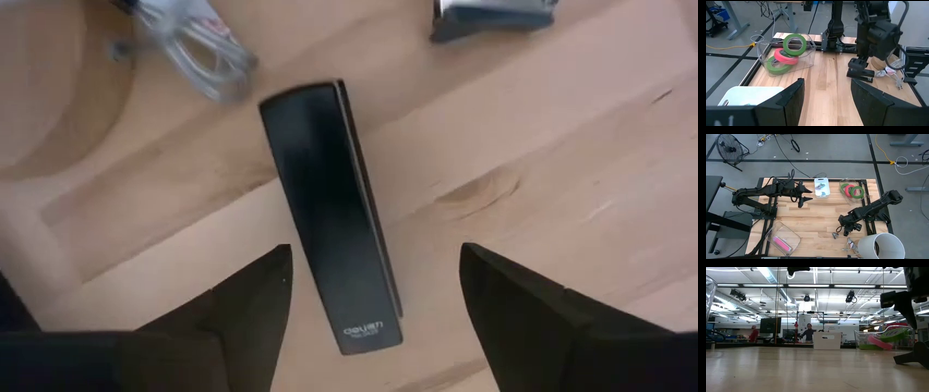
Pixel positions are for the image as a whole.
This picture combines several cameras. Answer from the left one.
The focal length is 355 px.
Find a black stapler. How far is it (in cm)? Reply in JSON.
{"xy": [331, 212], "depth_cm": 12.7}
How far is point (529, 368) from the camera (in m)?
0.07
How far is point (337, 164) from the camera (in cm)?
12.2
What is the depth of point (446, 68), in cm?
16.4
